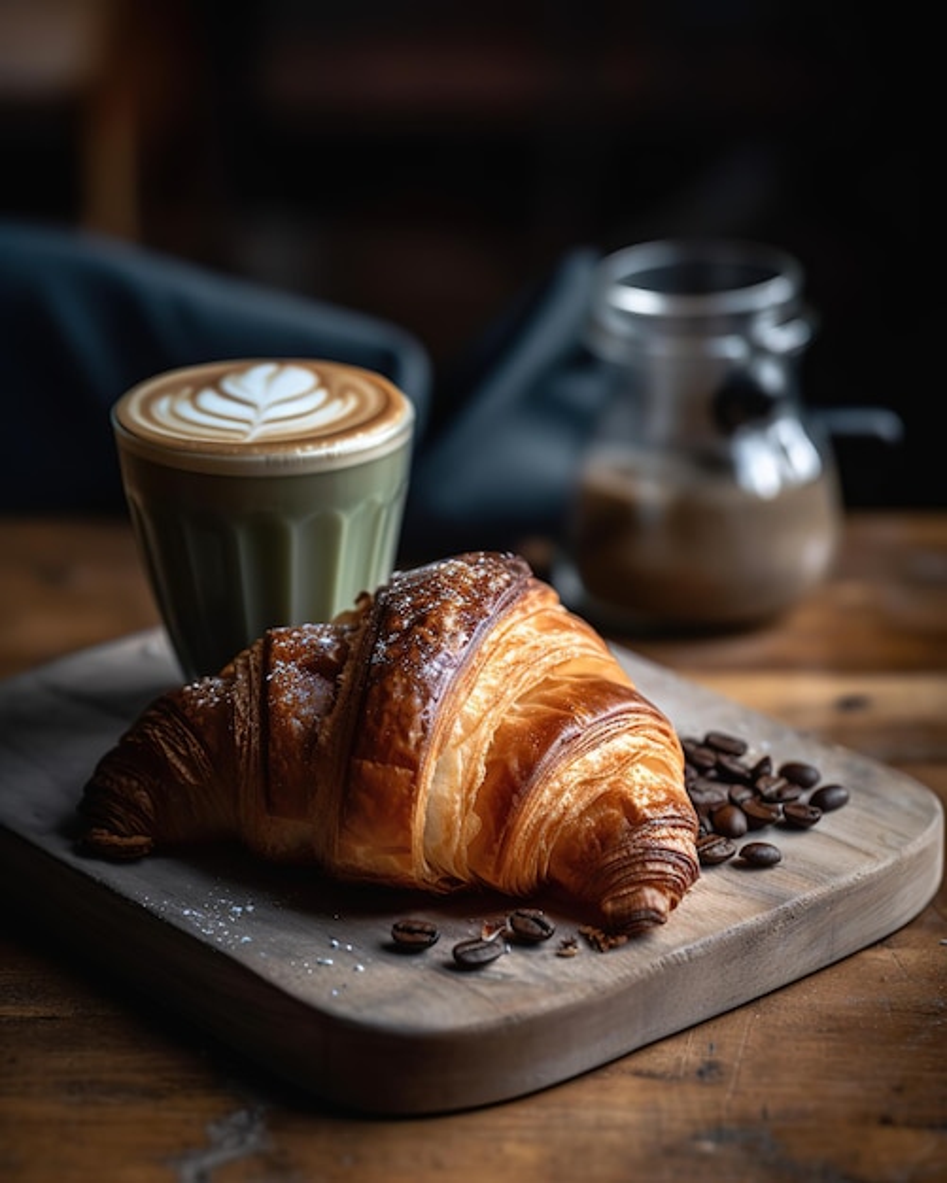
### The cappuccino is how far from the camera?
Around 75.0 cm.

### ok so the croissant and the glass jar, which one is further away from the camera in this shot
The glass jar.

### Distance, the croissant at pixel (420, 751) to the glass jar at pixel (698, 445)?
Around 25.8 cm.

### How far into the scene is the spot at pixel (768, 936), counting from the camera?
Around 67.5 cm.

